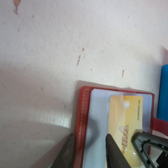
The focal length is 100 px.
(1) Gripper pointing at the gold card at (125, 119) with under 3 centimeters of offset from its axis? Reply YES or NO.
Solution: NO.
